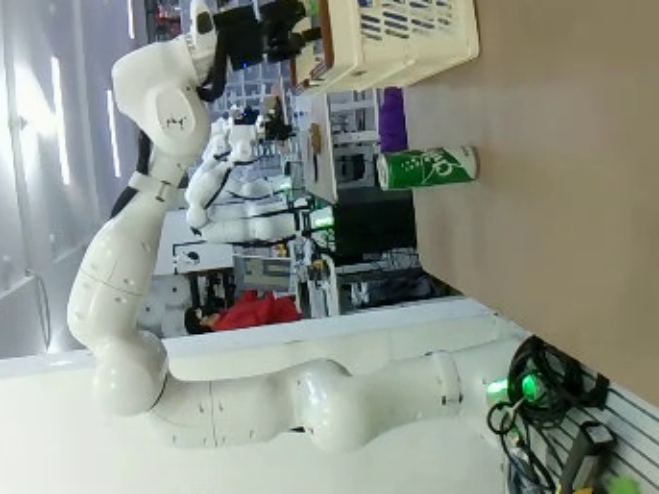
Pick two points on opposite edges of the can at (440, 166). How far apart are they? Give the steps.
Physical size ≈ 13.9 cm
Edge pixels: (377, 172), (476, 163)
Size in pixels = √((476 - 377)² + (172 - 163)²) = 99 px
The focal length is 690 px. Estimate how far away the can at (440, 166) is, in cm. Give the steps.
Distance from the camera = focal length · physical size / size in pixels = 690 · 13.9 / 99 = 96.9 cm
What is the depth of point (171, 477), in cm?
202.7
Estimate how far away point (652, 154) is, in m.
0.547
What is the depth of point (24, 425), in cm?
191.9
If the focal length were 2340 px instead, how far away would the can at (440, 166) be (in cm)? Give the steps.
Distance from the camera = focal length · physical size / size in pixels = 2340 · 13.9 / 99 = 328.5 cm
